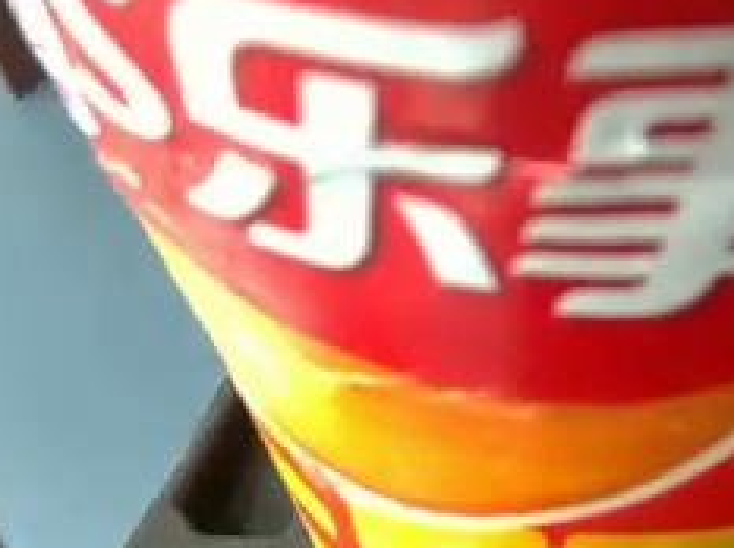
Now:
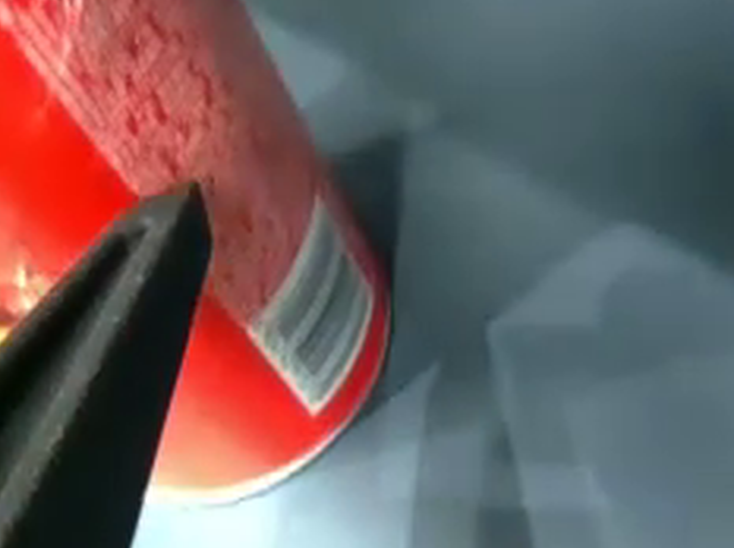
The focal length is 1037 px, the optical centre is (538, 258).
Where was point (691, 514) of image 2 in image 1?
out of view
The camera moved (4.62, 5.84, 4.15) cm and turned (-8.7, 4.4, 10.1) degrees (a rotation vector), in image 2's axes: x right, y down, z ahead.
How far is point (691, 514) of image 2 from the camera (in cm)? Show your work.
Same point in image 1: out of view, so can't triangulate
Depth ~ 18.3 cm
